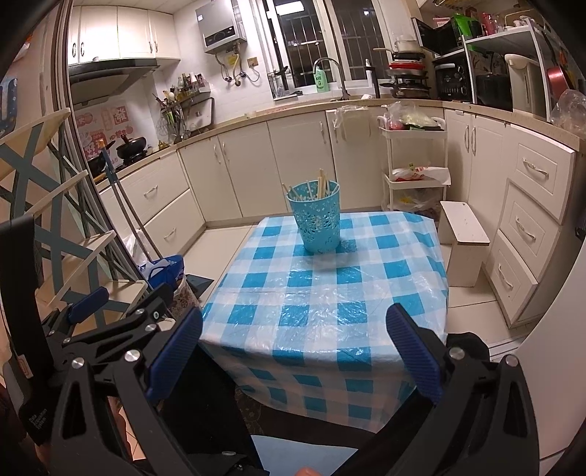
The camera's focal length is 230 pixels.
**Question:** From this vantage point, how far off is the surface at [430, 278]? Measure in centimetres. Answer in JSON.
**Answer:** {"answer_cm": 42.2}

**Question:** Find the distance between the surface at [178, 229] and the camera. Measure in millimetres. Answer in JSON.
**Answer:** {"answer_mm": 1507}

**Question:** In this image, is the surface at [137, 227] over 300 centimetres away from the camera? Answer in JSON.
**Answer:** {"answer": false}

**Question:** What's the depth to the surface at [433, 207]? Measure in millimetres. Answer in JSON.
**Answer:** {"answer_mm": 1149}

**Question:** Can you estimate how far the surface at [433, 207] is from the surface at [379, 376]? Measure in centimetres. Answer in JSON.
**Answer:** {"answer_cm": 115.4}

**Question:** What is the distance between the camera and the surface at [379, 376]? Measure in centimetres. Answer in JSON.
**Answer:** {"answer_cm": 33.5}

